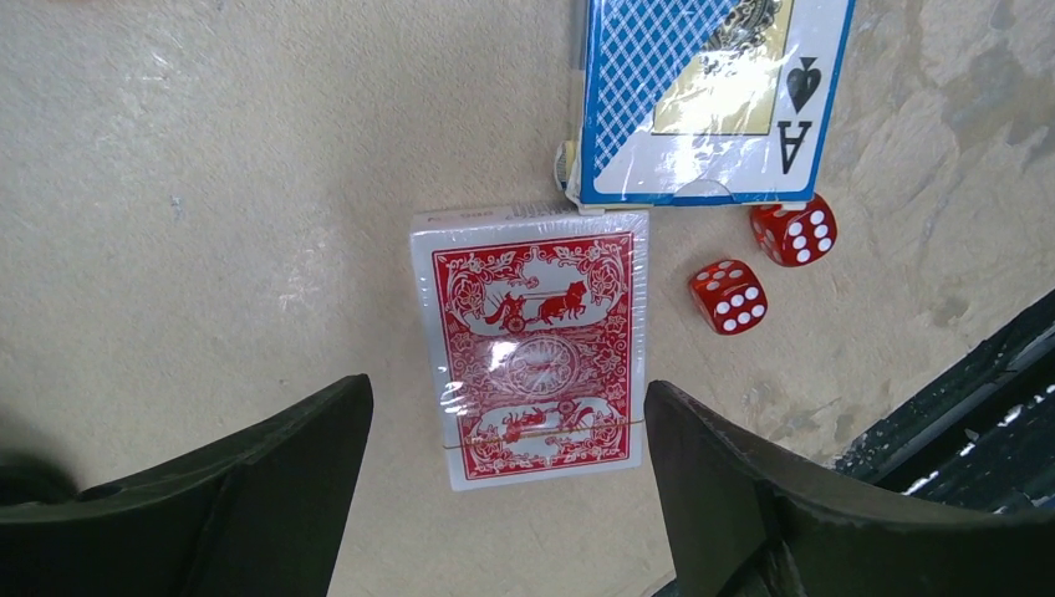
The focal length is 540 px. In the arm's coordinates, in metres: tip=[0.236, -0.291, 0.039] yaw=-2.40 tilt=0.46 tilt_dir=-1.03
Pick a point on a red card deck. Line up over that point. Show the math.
Red card deck: at (529, 273)
Going straight down, the gripper lands at: (505, 367)
Offset right in the picture ≈ 0.007 m
Offset up in the picture ≈ 0.030 m
Picture right, in the arm's axes = (cos(yaw), sin(yaw)) = (cos(-2.40), sin(-2.40)) = (-0.737, -0.675)
Picture up, in the arm's axes = (-sin(yaw), cos(yaw)) = (0.675, -0.737)
Move = offset right * picture right + offset up * picture up = 0.007 * (-0.737, -0.675) + 0.030 * (0.675, -0.737) = (0.015, -0.027) m
Goal = tip + move = (0.236, -0.291) + (0.015, -0.027) = (0.251, -0.318) m
Distance to move = sqrt(0.015^2 + (-0.027)^2) = 0.031 m
Already lined up (within 0.02 m)? 0.031 >= 0.02, so no
